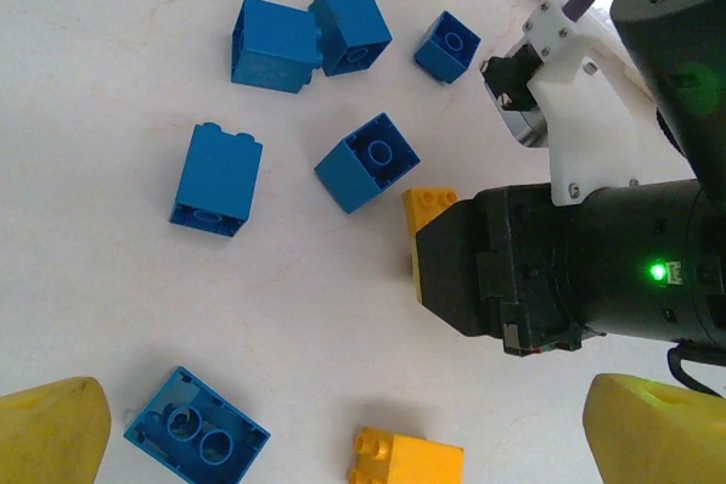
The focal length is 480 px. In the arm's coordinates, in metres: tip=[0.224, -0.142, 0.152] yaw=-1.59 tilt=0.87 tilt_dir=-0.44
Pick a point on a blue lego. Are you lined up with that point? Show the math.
Blue lego: at (189, 429)
Where the gripper would land, going straight down: (223, 392)
Error right in the image ≈ -0.012 m
Error up in the image ≈ -0.014 m
Image right, in the arm's axes = (cos(yaw), sin(yaw)) = (cos(-1.59), sin(-1.59)) = (-0.019, -1.000)
Image up, in the arm's axes = (-sin(yaw), cos(yaw)) = (1.000, -0.019)
Move = error right × image right + error up × image up = -0.012 × (-0.019, -1.000) + (-0.014) × (1.000, -0.019) = (-0.014, 0.012) m
Target = tip + move = (0.224, -0.142) + (-0.014, 0.012) = (0.210, -0.130) m
Distance to move = √((-0.014)² + 0.012²) = 0.018 m
Lined up (within 0.02 m)? 0.018 < 0.02, so yes
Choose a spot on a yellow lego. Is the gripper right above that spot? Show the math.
Yellow lego: at (405, 476)
Where the gripper would land, going straight down: (223, 392)
Error right in the image ≈ 0.080 m
Error up in the image ≈ -0.035 m
Image right, in the arm's axes = (cos(yaw), sin(yaw)) = (cos(-1.59), sin(-1.59)) = (-0.019, -1.000)
Image up, in the arm's axes = (-sin(yaw), cos(yaw)) = (1.000, -0.019)
Move = error right × image right + error up × image up = 0.080 × (-0.019, -1.000) + (-0.035) × (1.000, -0.019) = (-0.037, -0.079) m
Target = tip + move = (0.224, -0.142) + (-0.037, -0.079) = (0.187, -0.221) m
Distance to move = √((-0.037)² + (-0.079)²) = 0.087 m
Lined up (within 0.02 m)? 0.087 ≥ 0.02, so no
